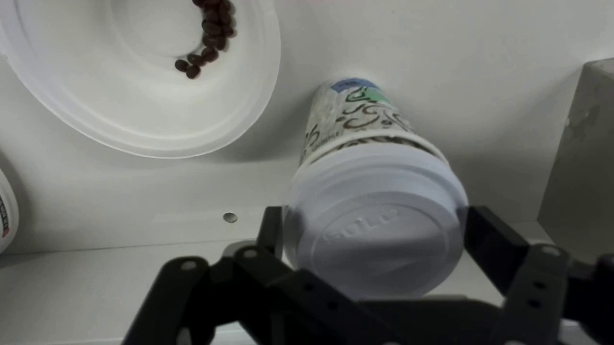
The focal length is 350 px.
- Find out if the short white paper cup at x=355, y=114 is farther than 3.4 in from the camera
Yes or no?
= yes
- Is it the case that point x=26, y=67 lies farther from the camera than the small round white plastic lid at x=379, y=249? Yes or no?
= yes
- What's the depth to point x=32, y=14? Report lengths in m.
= 0.197
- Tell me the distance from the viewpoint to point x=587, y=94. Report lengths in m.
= 0.260
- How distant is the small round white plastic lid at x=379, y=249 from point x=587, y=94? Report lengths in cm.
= 22.6
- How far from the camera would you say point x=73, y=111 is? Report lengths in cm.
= 21.8
